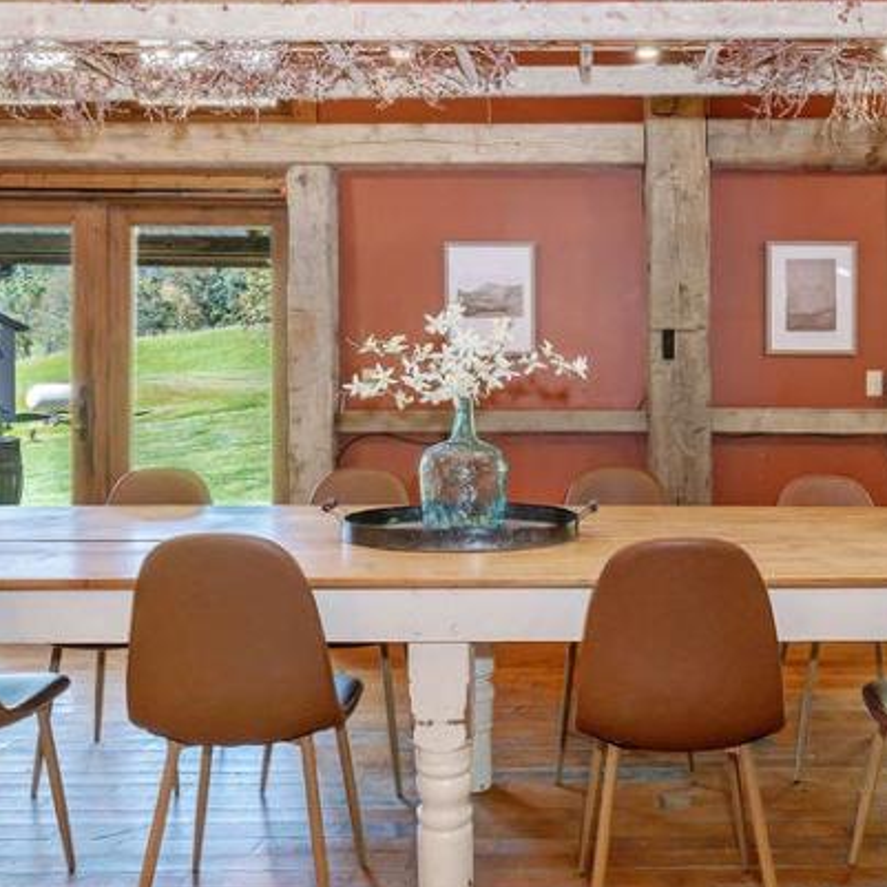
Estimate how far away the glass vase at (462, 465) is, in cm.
294.9
